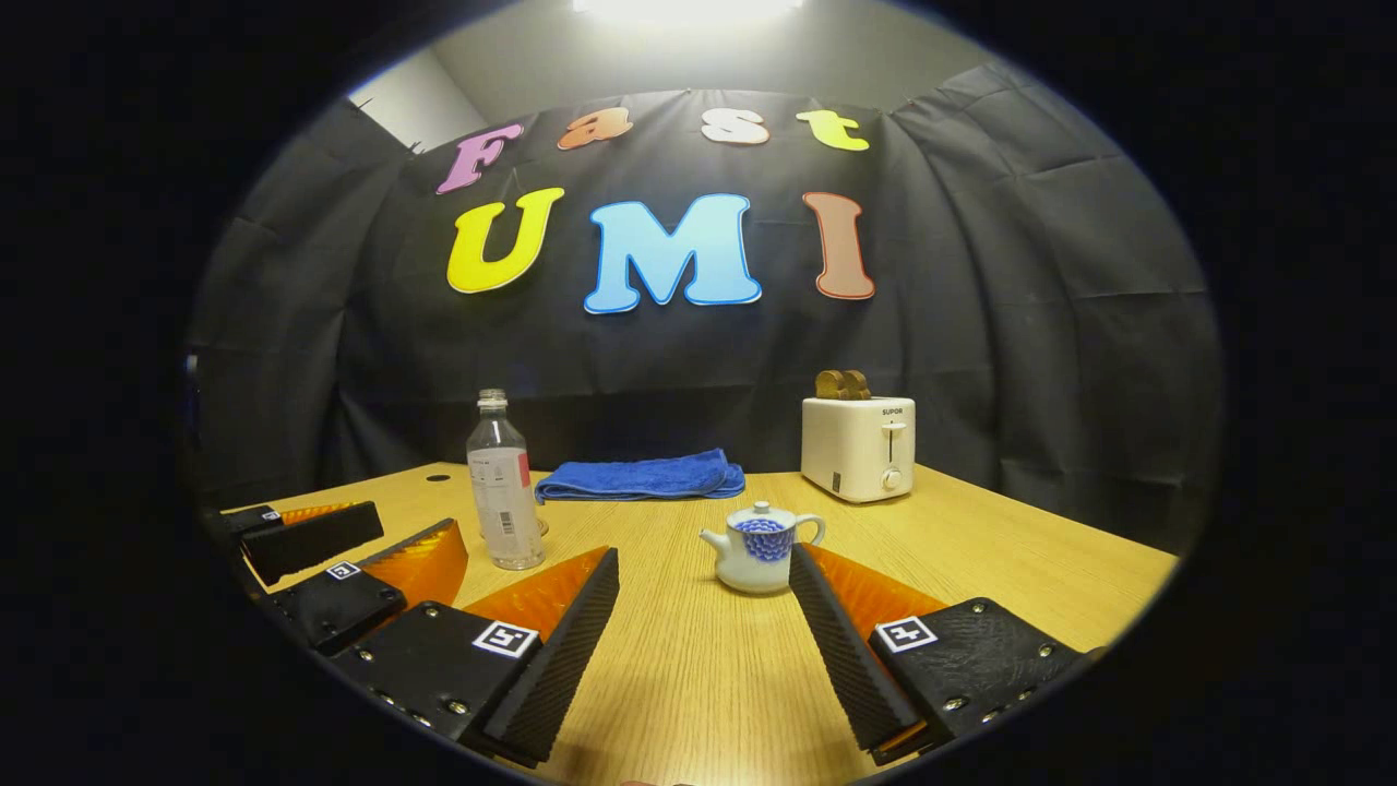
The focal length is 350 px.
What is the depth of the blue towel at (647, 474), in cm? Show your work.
True size: about 33.4 cm
Edge pixels: (546, 477), (742, 473)
Size in the image = sqrt((742 - 546)^2 + (477 - 473)^2) = 196 px
Depth = focal length * true size / size in the image = 350 * 33.4 / 196 = 59.6 cm
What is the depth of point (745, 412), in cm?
66.5
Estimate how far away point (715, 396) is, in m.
0.662
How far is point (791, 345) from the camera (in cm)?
66.1
